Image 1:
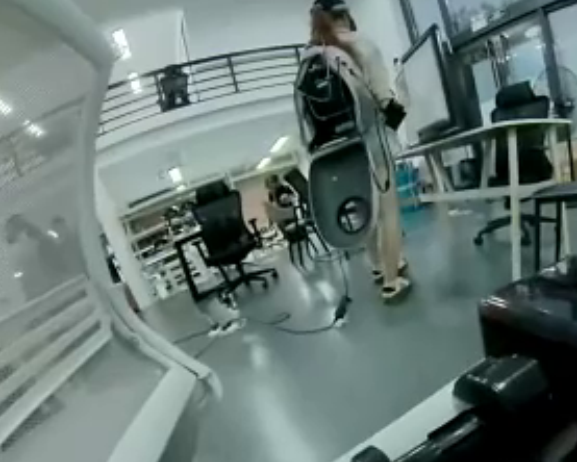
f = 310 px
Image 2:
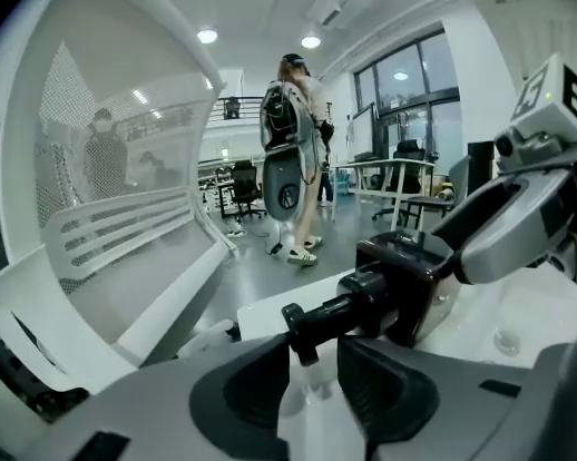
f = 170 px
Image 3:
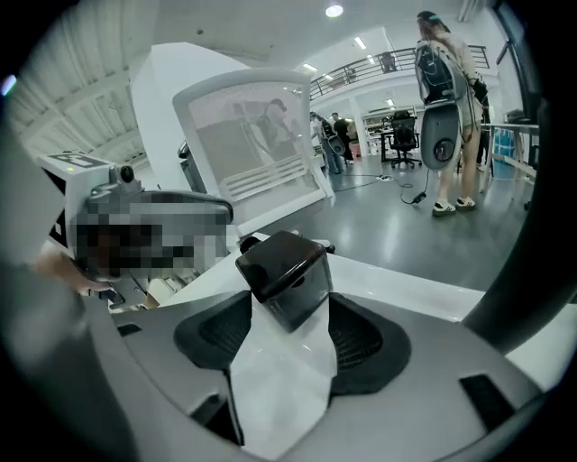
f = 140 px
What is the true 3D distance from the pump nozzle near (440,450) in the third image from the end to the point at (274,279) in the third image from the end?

about 3.19 metres

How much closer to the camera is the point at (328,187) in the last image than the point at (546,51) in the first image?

2.58 metres

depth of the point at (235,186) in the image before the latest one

about 3.19 metres

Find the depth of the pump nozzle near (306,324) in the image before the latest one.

about 0.09 metres

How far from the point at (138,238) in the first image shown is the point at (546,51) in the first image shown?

about 6.27 metres

